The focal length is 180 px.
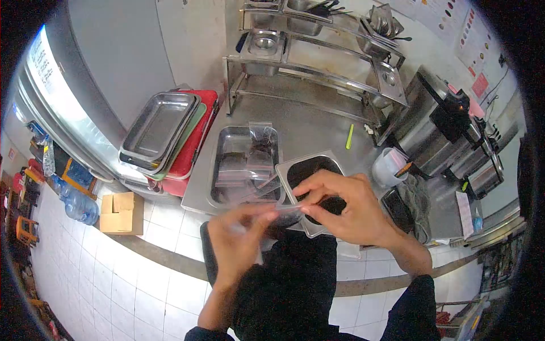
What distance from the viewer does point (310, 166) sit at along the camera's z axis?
40.4cm

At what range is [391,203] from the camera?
461 mm

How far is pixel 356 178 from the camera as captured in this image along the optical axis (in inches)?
6.92

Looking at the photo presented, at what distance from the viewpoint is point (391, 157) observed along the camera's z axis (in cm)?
46.5

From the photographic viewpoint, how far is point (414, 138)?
485 millimetres

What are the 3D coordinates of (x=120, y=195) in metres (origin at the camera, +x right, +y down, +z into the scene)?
(-1.183, 0.155, 1.039)

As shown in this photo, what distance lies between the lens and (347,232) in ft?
0.595

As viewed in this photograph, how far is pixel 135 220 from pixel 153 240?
0.834 ft

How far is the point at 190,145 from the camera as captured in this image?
0.500 meters

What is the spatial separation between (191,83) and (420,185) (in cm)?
112.0

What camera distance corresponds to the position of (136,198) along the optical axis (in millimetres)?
1156

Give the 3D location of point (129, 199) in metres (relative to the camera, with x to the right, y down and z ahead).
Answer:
(-1.082, 0.180, 1.058)

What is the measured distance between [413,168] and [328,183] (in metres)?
0.652

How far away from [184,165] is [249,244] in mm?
388

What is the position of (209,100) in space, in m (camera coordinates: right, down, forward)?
(-0.203, -0.273, 0.566)

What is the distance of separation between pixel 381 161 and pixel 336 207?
0.411 meters

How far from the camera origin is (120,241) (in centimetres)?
113.8
